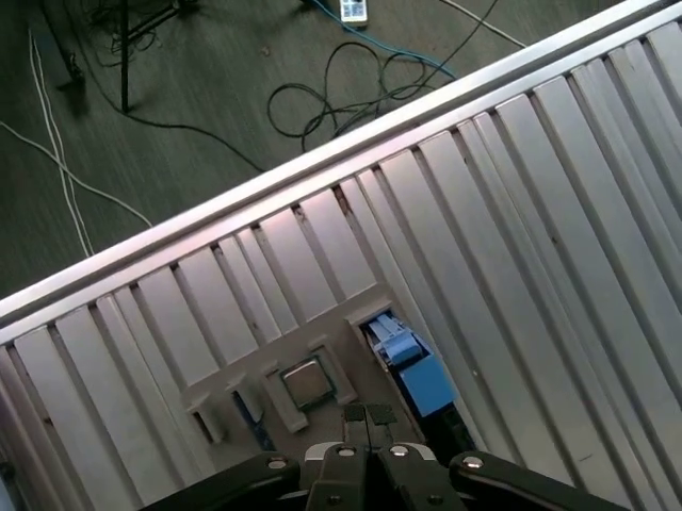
Operator: The blue block @ (427, 383): how wide?
Robot: About 2 cm
